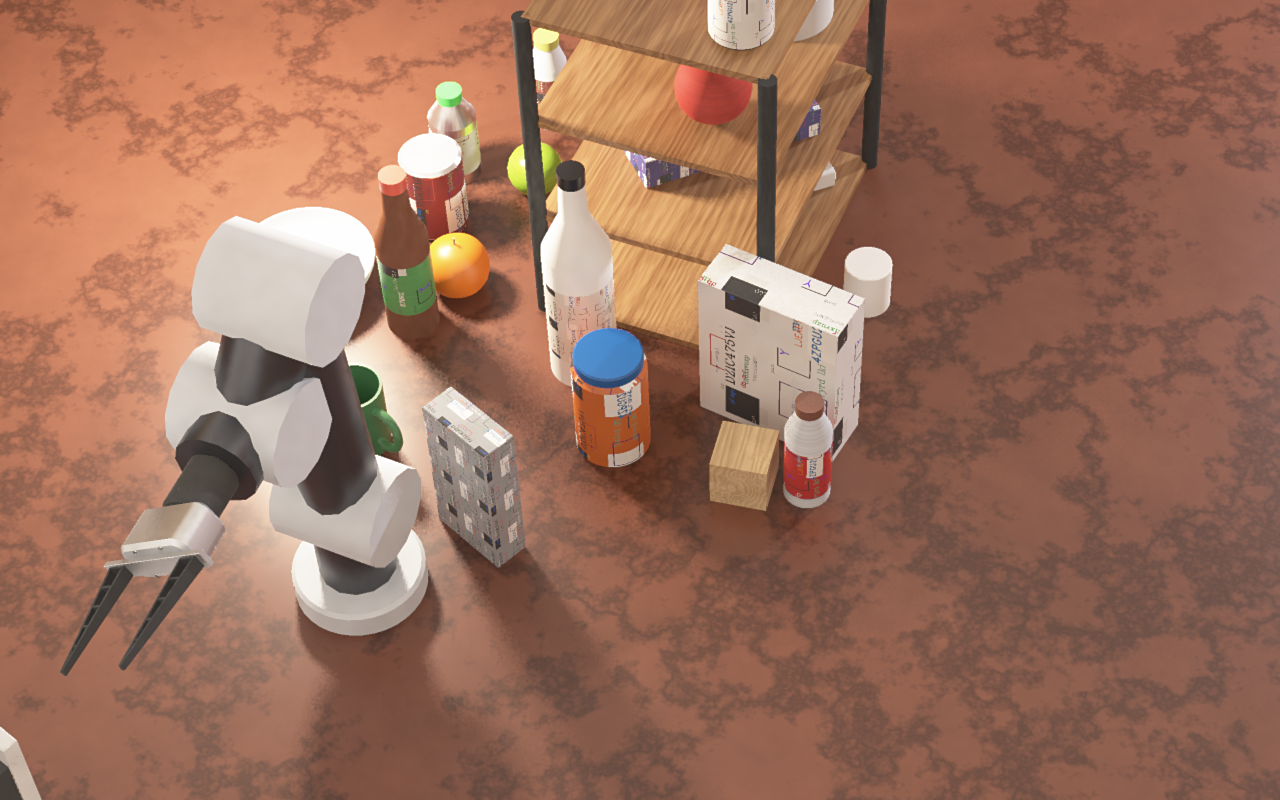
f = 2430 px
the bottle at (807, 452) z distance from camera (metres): 2.53
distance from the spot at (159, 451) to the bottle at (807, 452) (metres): 0.72
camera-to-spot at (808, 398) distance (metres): 2.51
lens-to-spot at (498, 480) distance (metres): 2.46
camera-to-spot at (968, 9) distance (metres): 3.11
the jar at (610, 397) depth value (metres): 2.55
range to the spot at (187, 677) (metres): 2.48
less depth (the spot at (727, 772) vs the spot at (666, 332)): spot at (727, 772)
